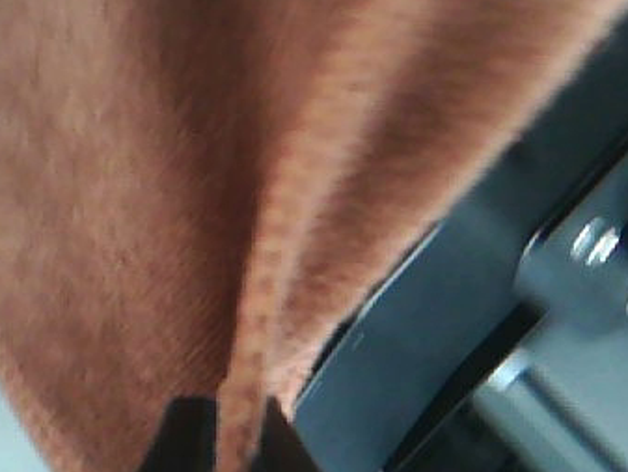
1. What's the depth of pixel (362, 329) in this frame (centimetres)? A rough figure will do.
~33 cm
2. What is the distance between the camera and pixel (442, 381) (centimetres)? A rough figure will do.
~37 cm
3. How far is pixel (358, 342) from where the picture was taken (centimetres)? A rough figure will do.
~33 cm
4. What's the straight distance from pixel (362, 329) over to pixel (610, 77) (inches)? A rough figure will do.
~5 in
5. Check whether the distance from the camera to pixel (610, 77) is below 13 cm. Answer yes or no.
no
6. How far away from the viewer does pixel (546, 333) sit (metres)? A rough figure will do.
~0.36 m
